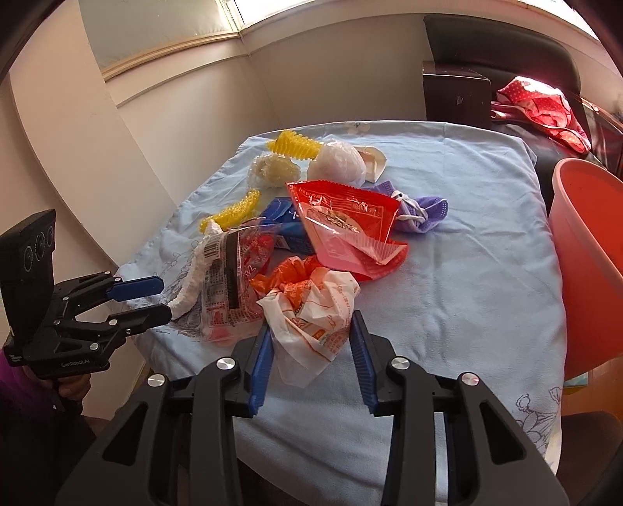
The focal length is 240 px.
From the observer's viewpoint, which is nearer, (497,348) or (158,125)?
(497,348)

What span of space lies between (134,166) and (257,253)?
0.64 m

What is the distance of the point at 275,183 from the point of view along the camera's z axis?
29.7 cm

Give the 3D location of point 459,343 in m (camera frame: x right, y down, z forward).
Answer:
(0.089, 0.053, 0.119)

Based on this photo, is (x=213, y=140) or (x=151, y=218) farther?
(x=213, y=140)

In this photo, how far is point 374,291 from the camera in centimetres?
16.7

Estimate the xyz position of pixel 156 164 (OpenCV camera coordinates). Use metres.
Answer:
(-0.628, -0.373, 0.767)

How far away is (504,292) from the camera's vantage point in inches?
5.04

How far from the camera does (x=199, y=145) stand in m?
0.94

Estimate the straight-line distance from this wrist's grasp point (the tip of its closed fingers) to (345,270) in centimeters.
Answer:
3.7

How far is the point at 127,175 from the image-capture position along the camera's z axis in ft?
1.65

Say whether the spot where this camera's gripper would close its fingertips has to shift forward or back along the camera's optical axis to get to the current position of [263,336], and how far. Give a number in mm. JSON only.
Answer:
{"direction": "back", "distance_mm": 30}

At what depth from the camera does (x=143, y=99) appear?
622 mm

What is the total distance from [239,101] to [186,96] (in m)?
0.37

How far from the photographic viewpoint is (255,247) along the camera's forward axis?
6.83 inches

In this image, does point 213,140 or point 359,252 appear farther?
point 213,140

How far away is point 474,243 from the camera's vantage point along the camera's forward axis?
16.5cm

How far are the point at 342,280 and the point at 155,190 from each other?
28.40 inches

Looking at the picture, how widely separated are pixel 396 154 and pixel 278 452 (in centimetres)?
33.7

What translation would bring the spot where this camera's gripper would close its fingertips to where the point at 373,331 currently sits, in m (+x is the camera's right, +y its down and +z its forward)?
(0.038, 0.012, 0.017)

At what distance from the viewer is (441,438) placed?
0.09 metres

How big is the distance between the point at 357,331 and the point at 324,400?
0.178 ft

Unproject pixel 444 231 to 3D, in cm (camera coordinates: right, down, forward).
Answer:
(11.3, -2.2, 18.3)

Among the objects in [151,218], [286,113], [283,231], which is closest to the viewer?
[283,231]

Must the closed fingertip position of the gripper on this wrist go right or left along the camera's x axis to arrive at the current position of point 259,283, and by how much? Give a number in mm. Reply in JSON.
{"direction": "left", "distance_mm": 33}

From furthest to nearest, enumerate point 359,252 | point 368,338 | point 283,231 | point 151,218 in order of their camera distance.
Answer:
point 151,218 → point 283,231 → point 359,252 → point 368,338

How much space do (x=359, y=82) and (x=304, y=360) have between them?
4.529 ft
